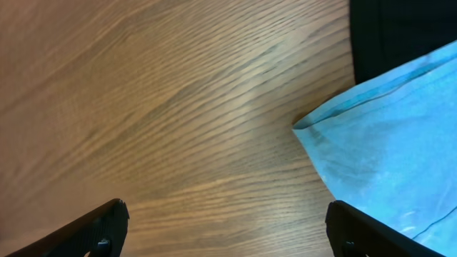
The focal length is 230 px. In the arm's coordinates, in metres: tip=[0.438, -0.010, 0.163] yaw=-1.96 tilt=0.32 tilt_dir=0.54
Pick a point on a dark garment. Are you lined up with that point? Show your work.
Dark garment: pixel (402, 28)
Spot straight below the gripper: (266, 123)
Gap right in the picture ≈ 0.112 m
Gap up in the picture ≈ 0.093 m
Picture right, in the arm's axes = (cos(yaw), sin(yaw)) = (cos(-1.96), sin(-1.96)) = (-0.379, -0.925)
Picture up, in the arm's axes = (-sin(yaw), cos(yaw)) = (0.925, -0.379)
Move = gap right × picture right + gap up × picture up = 0.112 × (-0.379, -0.925) + 0.093 × (0.925, -0.379) = (0.044, -0.139) m
Goal = tip + move = (0.438, -0.010) + (0.044, -0.139) = (0.482, -0.149) m
Length of the move = √(0.044² + (-0.139)²) = 0.146 m
Lined up (within 0.02 m)? 0.146 ≥ 0.02, so no
